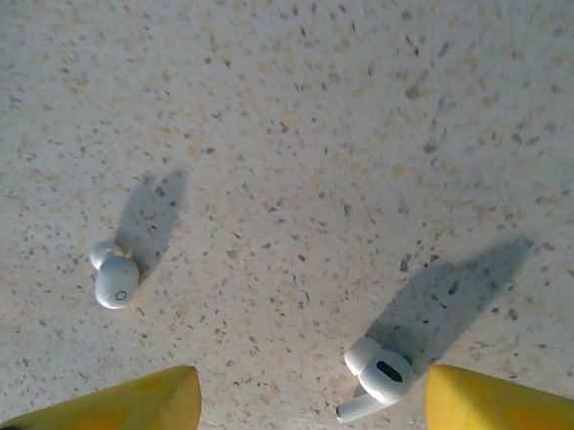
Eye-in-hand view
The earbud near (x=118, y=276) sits 15.1 cm from the camera.
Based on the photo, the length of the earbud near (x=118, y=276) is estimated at 2.7 cm.
